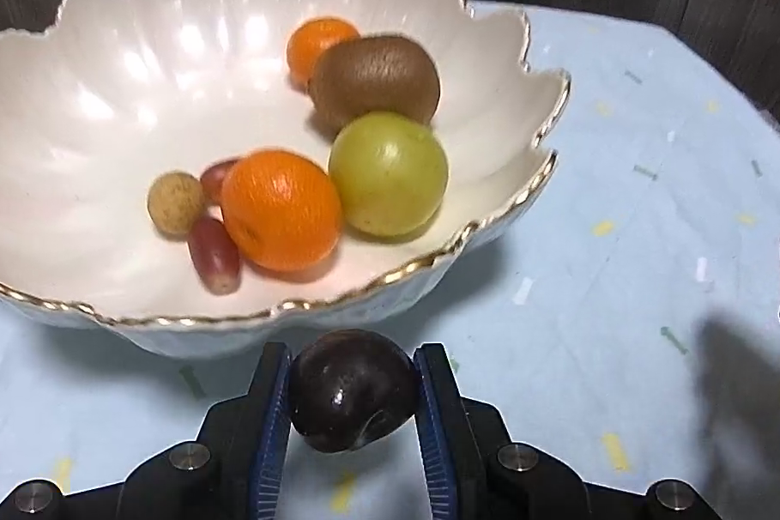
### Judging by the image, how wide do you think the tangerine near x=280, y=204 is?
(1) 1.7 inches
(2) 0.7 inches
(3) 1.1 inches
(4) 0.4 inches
1

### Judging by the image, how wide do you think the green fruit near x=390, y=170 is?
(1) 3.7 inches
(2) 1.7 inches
2

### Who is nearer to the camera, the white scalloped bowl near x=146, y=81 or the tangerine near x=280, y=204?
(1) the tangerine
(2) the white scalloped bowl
1

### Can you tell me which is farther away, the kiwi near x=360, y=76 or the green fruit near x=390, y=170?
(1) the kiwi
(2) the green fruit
1

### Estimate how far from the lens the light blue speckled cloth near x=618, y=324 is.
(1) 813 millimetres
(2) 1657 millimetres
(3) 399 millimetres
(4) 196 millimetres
4

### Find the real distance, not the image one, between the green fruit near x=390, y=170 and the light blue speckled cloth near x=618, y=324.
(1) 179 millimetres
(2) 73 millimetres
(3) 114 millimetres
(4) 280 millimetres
3

